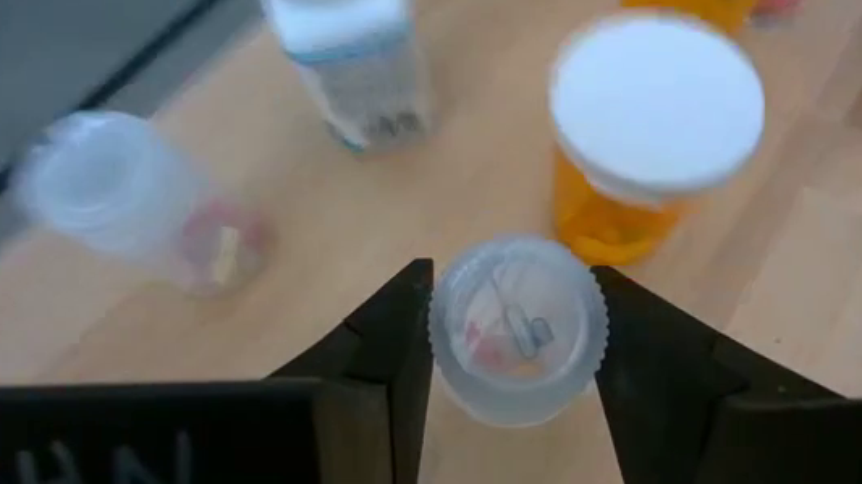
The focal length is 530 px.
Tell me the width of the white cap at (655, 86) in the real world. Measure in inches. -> Best guess: 1.8 inches.
